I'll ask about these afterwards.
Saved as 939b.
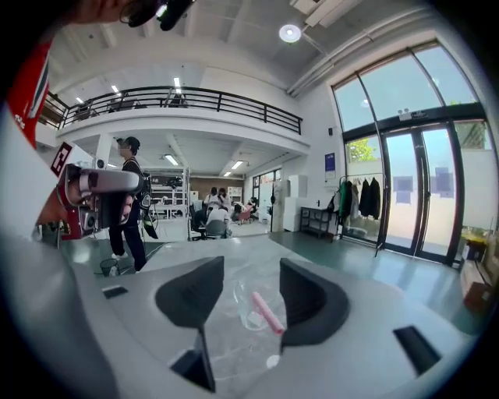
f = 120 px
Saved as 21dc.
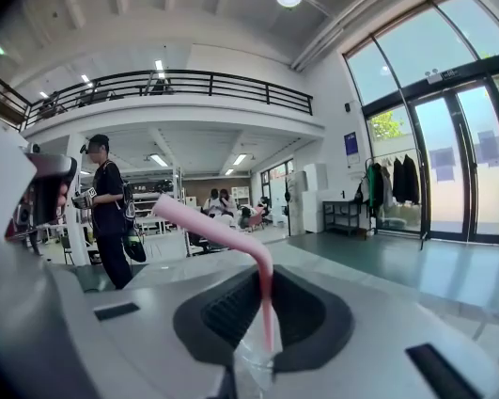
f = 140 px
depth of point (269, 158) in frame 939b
~5.08 metres
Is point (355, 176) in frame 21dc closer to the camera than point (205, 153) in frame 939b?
Yes
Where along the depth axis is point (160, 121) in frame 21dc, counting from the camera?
~2.20 metres
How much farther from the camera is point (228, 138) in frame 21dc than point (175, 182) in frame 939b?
1.43 metres
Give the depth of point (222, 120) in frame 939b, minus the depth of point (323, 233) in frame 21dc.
-0.81 metres
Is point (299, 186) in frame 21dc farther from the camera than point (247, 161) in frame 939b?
No
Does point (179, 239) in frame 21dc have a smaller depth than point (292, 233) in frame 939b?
Yes
